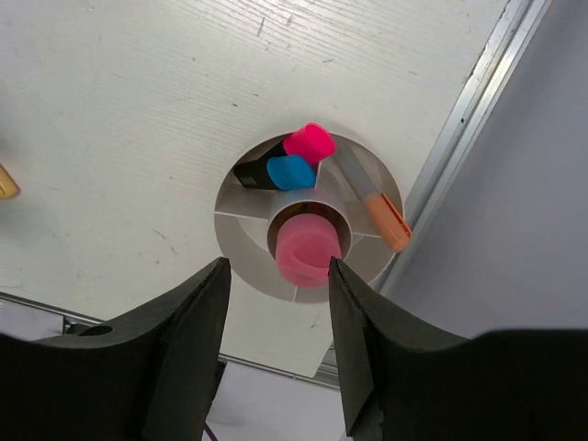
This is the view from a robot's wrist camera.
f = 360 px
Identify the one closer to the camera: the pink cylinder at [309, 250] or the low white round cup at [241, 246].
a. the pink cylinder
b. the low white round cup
a
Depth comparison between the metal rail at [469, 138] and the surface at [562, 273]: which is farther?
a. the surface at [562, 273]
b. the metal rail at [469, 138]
b
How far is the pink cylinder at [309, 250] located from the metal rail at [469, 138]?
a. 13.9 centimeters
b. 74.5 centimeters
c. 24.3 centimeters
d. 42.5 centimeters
c
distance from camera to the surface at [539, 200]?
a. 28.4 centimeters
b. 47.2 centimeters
a
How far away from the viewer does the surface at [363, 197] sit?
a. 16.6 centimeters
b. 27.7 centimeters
b
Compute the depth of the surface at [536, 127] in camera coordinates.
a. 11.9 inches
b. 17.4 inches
a
